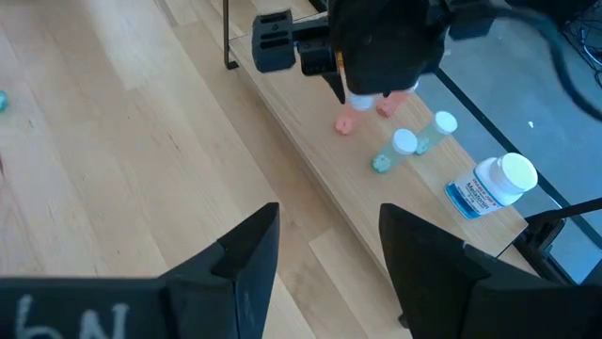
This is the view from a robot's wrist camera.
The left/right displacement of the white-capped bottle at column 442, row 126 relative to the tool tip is 14.3 cm to the right.
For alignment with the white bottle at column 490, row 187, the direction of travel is right.
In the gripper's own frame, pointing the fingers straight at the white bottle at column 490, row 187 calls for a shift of 18.2 cm to the right and 7.1 cm down.
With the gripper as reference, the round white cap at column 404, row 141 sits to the right.
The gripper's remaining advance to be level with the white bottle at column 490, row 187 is 18.6 cm.
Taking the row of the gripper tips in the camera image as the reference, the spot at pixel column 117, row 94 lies above it.
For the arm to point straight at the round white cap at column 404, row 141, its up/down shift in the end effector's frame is 2.8 cm down.
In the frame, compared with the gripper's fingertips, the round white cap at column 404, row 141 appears higher.
